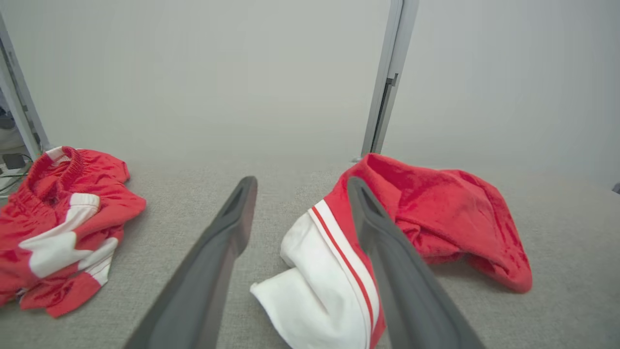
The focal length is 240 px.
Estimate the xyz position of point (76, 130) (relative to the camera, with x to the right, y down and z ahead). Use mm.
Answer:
(-683, -121, 667)

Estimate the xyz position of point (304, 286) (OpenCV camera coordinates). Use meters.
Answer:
(-0.003, 0.082, 0.167)

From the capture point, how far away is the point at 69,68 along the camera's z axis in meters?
0.585

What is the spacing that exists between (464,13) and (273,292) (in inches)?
29.80

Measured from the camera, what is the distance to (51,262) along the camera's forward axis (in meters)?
0.167

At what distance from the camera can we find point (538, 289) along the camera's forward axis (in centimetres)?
22.2

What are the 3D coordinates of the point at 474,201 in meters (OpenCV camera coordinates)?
(0.166, 0.031, 0.233)

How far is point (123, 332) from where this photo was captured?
169mm

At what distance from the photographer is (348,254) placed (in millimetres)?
183

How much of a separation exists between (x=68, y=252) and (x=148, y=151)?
2.055 feet

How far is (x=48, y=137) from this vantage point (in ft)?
2.211

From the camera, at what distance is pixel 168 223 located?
268 mm

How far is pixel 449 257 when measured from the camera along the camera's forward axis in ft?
0.737

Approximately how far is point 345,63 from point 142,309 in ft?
2.073

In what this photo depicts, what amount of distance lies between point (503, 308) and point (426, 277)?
0.740 ft

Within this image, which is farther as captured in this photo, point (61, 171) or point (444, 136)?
point (444, 136)

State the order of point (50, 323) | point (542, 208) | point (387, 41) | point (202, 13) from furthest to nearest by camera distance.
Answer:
1. point (387, 41)
2. point (202, 13)
3. point (542, 208)
4. point (50, 323)

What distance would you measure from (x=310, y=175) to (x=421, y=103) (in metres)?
0.484

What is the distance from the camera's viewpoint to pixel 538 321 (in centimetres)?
19.5

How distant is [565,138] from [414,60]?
616mm

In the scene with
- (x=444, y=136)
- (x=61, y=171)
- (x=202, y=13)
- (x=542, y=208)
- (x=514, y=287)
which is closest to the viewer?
(x=514, y=287)

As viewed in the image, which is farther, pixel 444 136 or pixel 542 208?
pixel 444 136

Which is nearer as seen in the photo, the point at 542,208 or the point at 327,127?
the point at 542,208
